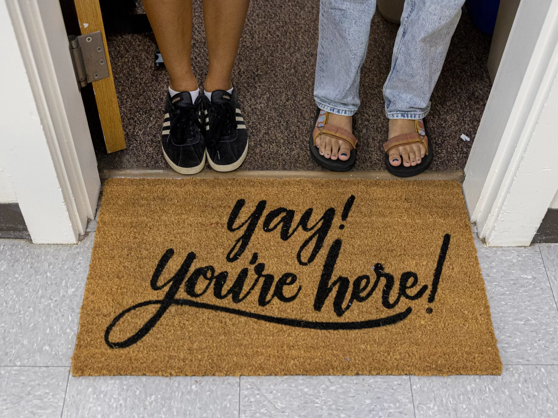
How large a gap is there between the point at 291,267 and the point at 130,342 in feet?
1.19

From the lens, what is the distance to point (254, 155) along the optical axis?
135 cm

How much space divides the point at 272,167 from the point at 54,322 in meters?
0.62

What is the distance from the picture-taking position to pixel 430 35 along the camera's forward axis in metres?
1.17

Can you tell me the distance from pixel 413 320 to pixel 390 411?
195 millimetres

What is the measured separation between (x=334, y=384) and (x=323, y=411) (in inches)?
2.2

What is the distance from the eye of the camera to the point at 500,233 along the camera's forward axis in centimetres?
114

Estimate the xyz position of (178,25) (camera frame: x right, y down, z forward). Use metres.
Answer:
(-0.23, -0.42, 1.18)

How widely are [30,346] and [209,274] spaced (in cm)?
37

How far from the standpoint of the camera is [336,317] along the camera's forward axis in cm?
105

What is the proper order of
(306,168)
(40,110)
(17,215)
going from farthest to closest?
(306,168) > (17,215) > (40,110)

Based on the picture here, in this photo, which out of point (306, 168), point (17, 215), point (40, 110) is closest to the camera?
point (40, 110)

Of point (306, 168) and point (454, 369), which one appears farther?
point (306, 168)

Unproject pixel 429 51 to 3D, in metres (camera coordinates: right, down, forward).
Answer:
(0.36, -0.37, 1.21)

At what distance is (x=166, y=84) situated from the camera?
1.51m

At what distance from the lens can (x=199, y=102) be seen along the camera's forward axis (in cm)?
133

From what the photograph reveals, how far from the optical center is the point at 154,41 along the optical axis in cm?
162

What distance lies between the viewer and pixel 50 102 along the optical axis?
3.18ft

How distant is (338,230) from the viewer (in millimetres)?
1187

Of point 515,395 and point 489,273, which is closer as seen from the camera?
point 515,395

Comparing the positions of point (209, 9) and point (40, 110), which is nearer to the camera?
point (40, 110)

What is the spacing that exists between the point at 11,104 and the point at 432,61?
922mm

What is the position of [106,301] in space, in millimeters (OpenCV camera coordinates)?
(-355, 190, 1058)
